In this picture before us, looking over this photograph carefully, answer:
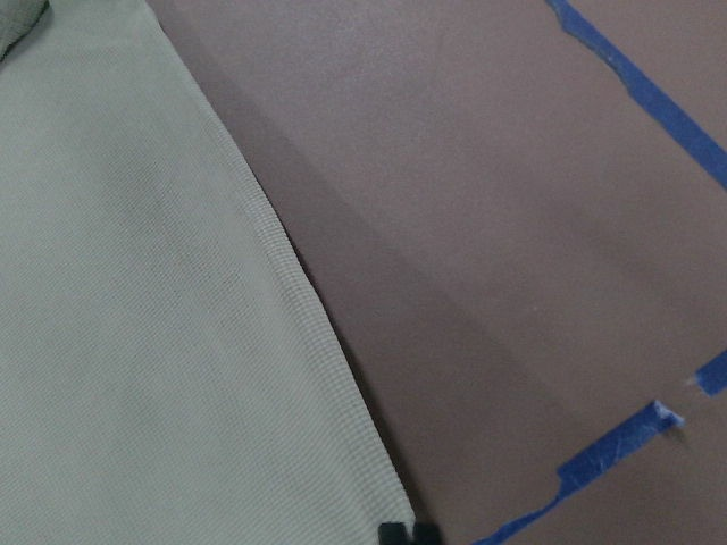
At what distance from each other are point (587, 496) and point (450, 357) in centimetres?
7.0

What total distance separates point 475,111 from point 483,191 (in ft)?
0.119

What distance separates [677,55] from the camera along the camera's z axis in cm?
21.1

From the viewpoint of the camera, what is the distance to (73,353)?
0.831ft

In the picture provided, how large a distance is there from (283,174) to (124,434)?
13.9 cm

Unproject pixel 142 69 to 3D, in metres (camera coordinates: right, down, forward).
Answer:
(-0.115, -0.104, 0.270)

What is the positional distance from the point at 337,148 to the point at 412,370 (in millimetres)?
105

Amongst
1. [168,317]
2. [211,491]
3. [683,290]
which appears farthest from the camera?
[168,317]

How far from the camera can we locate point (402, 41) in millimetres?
241

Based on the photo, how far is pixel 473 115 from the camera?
0.227 metres

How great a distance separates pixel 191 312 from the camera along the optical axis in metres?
0.241

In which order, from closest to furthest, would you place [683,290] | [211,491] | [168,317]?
[683,290] → [211,491] → [168,317]

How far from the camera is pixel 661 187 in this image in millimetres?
203

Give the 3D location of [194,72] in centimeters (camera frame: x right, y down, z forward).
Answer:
(-8.6, -10.1, 26.6)

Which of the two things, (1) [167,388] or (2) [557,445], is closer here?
(2) [557,445]

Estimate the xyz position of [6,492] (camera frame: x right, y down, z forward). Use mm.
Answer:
(-168, 104, 244)

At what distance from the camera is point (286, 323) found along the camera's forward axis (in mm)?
224

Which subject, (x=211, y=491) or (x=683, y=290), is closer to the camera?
(x=683, y=290)

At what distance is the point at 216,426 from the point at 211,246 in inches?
3.17

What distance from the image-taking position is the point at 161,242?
251 mm

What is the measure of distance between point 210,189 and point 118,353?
0.089 metres

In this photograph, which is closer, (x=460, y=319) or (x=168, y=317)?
(x=460, y=319)

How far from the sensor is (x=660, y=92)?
0.688 feet
